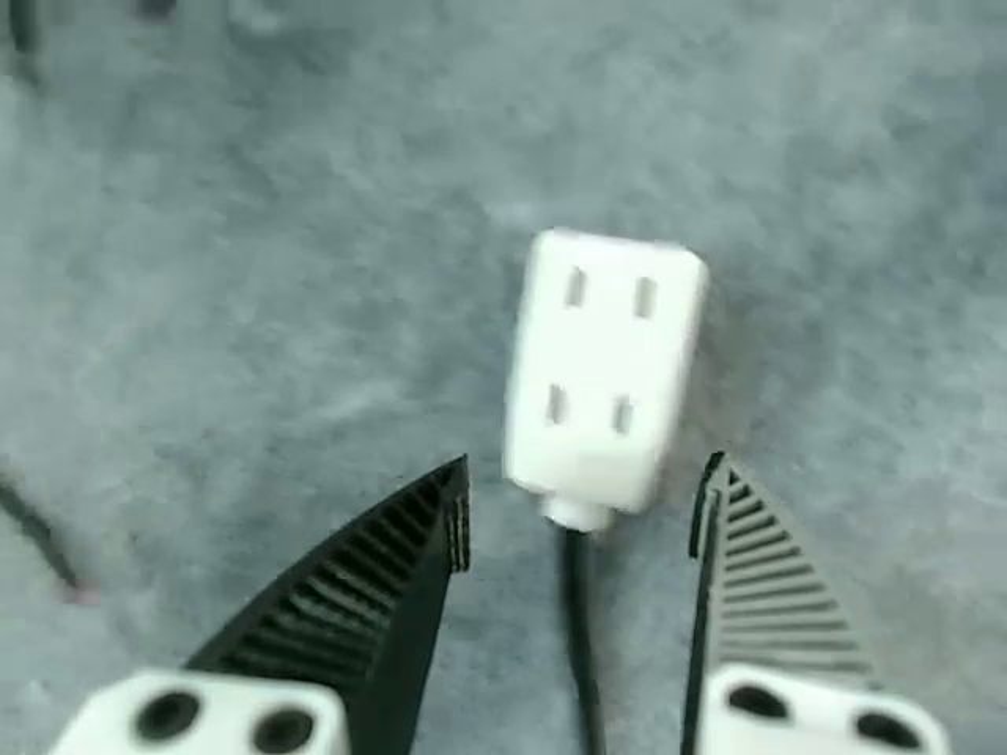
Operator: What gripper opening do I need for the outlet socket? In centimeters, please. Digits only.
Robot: 3.1
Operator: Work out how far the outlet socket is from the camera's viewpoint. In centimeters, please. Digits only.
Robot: 12.5
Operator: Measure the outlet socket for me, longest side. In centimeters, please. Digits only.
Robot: 4.8
